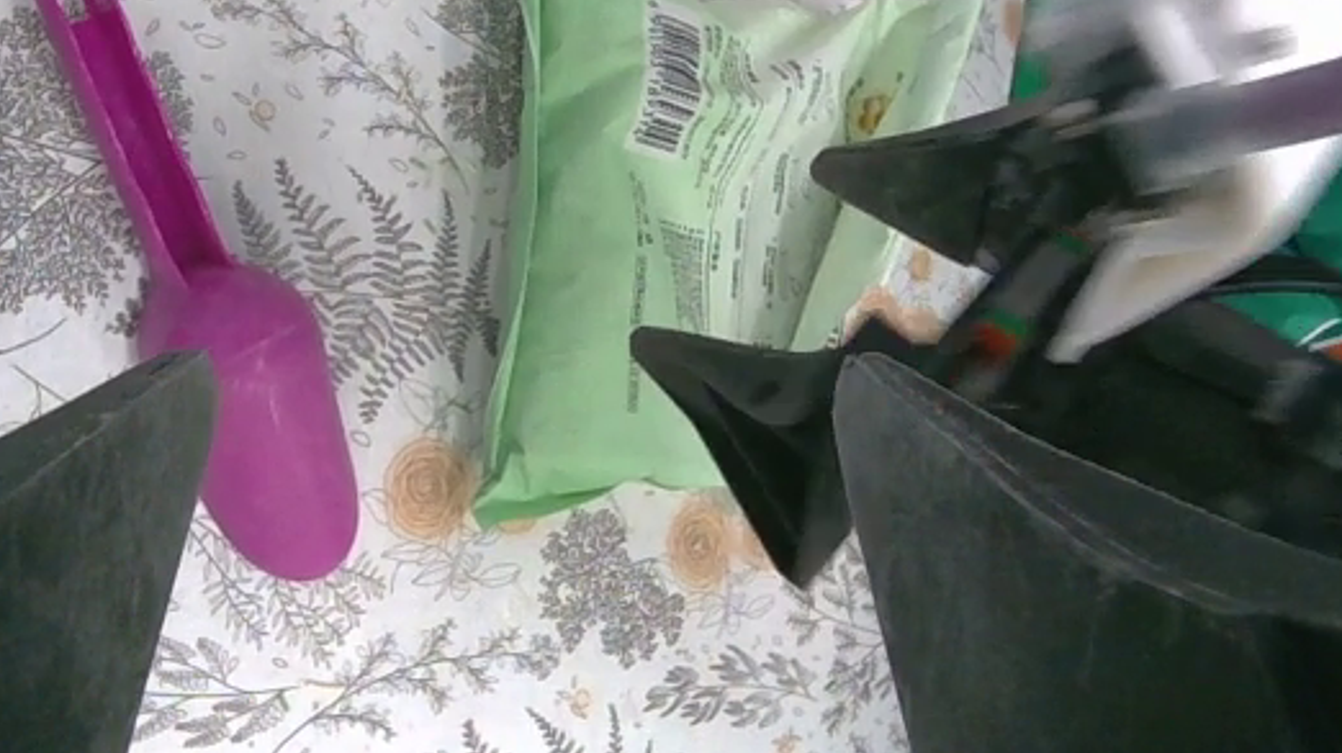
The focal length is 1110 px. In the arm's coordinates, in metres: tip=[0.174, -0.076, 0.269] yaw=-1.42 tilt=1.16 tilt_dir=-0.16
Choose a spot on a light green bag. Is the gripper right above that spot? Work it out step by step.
Light green bag: at (692, 96)
Where the gripper would land: (88, 418)
Gap right in the picture ≈ 0.220 m
Gap up in the picture ≈ 0.136 m
Picture right, in the arm's axes = (cos(yaw), sin(yaw)) = (cos(-1.42), sin(-1.42)) = (0.150, -0.989)
Picture up, in the arm's axes = (-sin(yaw), cos(yaw)) = (0.989, 0.150)
Move = gap right × picture right + gap up × picture up = 0.220 × (0.150, -0.989) + 0.136 × (0.989, 0.150) = (0.168, -0.197) m
New position = tip + move = (0.174, -0.076) + (0.168, -0.197) = (0.342, -0.273) m
Distance to move = √(0.168² + (-0.197)²) = 0.259 m
Lined up (within 0.02 m)? 0.259 ≥ 0.02, so no
